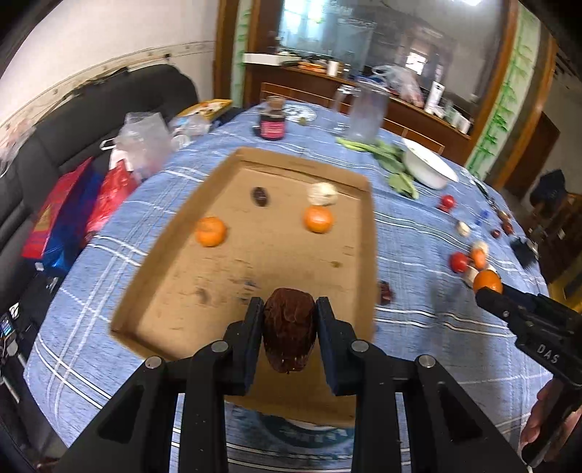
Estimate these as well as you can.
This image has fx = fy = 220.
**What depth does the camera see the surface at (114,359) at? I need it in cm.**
13.6 cm

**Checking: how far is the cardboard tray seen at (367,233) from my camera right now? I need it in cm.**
25.4 cm

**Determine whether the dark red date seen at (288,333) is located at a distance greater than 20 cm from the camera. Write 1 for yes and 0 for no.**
0

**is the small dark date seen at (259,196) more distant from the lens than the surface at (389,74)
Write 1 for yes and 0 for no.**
0

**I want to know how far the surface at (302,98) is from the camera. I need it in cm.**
93.4 cm

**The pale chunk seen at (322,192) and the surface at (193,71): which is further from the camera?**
The surface at (193,71)

